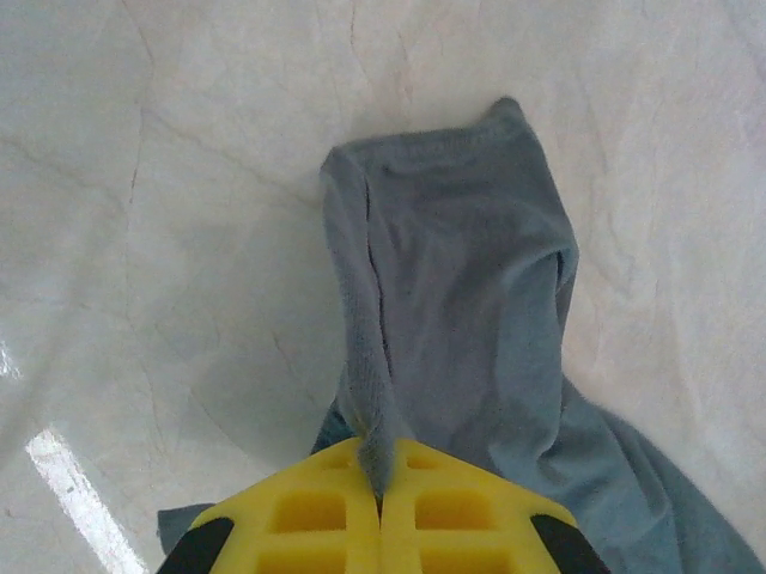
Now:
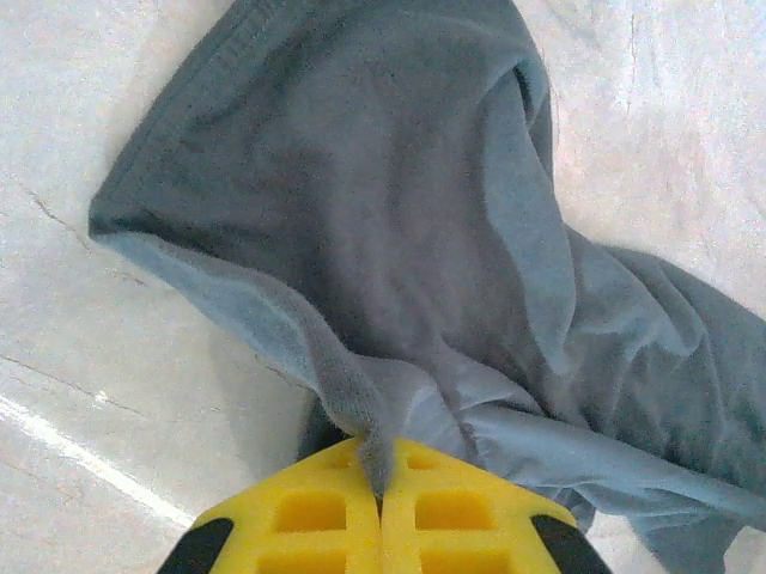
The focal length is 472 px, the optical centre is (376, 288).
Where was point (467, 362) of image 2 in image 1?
hidden
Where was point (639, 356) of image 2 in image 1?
[644, 538]
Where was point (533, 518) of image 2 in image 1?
on the gripper
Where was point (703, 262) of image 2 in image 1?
[705, 469]
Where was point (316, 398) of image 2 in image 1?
hidden
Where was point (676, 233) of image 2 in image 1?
[683, 440]
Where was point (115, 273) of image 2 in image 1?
[299, 390]
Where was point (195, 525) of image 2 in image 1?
on the gripper
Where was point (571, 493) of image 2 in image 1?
out of view
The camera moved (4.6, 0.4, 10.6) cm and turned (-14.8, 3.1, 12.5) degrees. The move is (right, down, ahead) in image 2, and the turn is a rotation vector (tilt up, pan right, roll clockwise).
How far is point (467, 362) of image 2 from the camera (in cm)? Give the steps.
Match in image 1: hidden, so can't triangulate
Estimated depth ≈ 24.5 cm
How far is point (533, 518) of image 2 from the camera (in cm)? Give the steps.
Match in image 1: it moves with the camera, so can't triangulate
Estimated depth ≈ 6.2 cm
